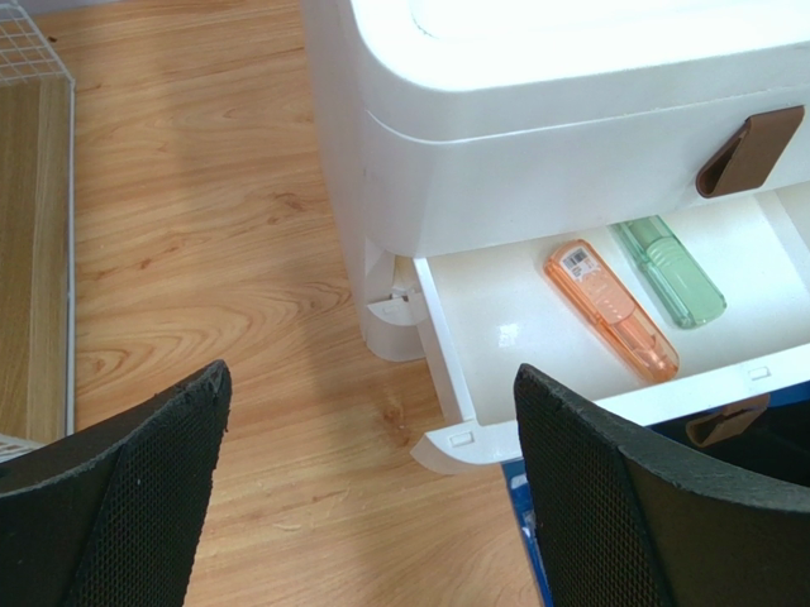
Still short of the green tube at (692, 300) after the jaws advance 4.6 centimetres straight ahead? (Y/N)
Y
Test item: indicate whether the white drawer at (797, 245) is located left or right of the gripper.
From what I can see, right.
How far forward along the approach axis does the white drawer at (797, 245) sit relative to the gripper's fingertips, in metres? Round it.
I'd say 0.14 metres.
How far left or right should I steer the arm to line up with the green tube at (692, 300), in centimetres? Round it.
16 centimetres to the right to line up with the green tube at (692, 300).
